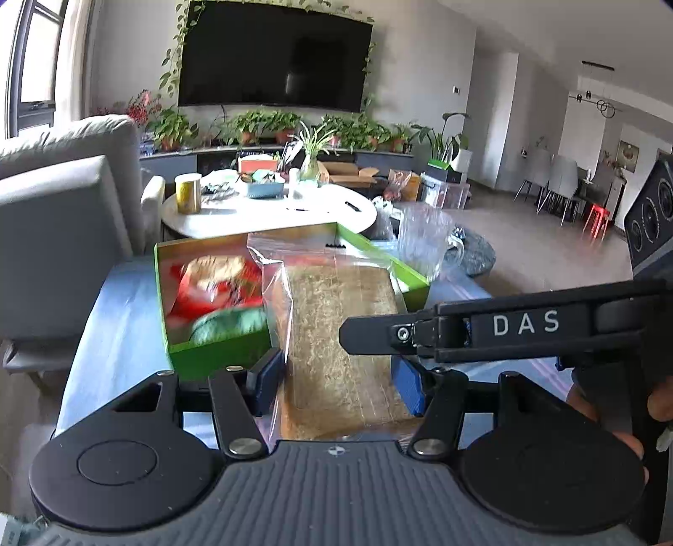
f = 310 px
Find the green box. Give the pixel, then the depth in meters. If something is missing from the image, reply "absent".
column 210, row 357, 0.2 m

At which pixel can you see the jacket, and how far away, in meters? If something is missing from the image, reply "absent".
absent

Find the distance between the surface at column 471, row 31 and the surface at column 496, row 135. Answer in meters.
Approx. 1.5 m

